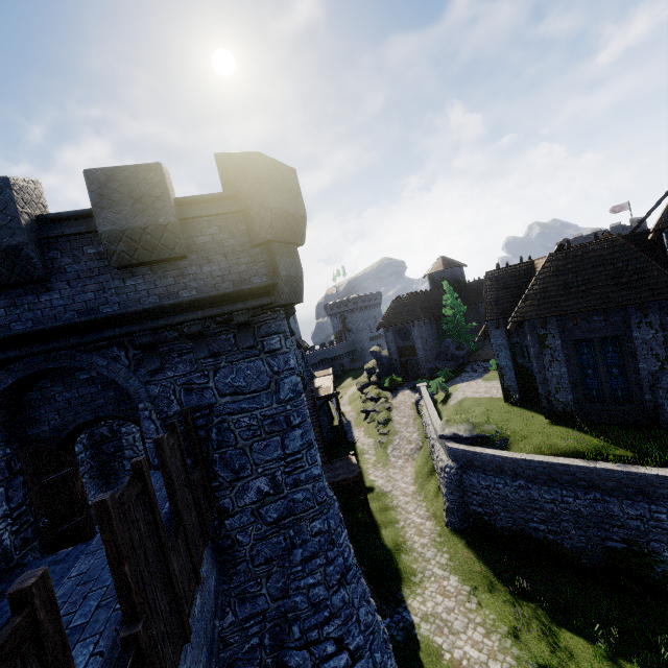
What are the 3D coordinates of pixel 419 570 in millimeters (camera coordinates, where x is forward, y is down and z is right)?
(16766, 11867, 4270)

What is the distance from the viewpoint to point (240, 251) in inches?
288

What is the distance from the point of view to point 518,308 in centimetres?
1867

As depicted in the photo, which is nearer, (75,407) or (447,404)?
(75,407)

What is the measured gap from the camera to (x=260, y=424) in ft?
25.6

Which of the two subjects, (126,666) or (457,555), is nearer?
(126,666)

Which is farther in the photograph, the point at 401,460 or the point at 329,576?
the point at 401,460

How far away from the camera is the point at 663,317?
1480 centimetres

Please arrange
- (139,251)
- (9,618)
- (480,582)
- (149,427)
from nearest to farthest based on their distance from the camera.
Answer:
1. (9,618)
2. (139,251)
3. (149,427)
4. (480,582)

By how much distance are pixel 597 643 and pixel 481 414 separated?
11.8 metres

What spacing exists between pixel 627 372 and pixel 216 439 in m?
18.7

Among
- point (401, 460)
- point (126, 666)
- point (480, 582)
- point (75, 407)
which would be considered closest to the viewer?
point (126, 666)

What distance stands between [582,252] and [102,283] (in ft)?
68.3

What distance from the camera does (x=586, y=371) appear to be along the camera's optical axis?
17.2 metres

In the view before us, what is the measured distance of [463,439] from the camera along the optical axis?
19.0 meters

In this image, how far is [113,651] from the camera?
2891mm

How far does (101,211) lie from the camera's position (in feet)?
20.4

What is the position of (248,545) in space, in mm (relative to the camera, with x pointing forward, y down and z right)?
(7688, 4865, -1958)

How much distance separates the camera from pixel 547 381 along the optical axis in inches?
720

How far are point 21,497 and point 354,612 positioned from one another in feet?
26.1

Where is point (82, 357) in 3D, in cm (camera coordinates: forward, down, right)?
(686, 48, -516)

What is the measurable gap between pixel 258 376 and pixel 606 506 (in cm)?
1500

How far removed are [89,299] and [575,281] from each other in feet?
66.4
